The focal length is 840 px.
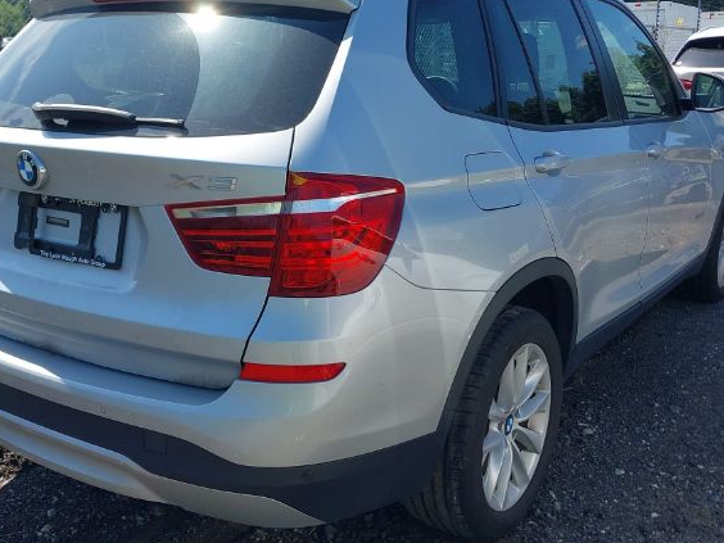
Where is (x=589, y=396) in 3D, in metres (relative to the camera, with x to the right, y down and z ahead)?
(1.13, 0.62, 4.23)

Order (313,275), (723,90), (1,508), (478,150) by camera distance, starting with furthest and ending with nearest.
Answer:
1. (723,90)
2. (1,508)
3. (478,150)
4. (313,275)

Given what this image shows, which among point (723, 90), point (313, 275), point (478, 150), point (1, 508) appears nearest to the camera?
point (313, 275)

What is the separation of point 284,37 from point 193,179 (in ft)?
1.71

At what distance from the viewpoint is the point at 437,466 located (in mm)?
2622

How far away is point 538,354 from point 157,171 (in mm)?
1555

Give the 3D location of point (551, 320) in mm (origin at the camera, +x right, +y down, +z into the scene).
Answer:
(743, 192, 3337)

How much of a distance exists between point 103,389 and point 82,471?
0.32 m

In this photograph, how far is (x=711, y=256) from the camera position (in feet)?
17.3

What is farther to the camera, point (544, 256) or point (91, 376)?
point (544, 256)

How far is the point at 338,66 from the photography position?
229 centimetres

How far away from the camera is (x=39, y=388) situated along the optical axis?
2.38 meters

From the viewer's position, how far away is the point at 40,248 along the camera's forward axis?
2.48 meters

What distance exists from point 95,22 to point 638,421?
2895 millimetres

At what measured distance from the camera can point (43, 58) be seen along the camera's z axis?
110 inches

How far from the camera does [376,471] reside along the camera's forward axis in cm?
233

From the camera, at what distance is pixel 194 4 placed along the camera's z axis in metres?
2.53

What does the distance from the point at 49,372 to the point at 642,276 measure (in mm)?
2797

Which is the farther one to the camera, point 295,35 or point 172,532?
point 172,532

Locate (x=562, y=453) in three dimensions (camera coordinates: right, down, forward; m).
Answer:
(0.86, 0.78, 3.64)

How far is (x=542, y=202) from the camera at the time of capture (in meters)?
2.93

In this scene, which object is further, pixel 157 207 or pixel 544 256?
pixel 544 256

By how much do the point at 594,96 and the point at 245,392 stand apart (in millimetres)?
2207
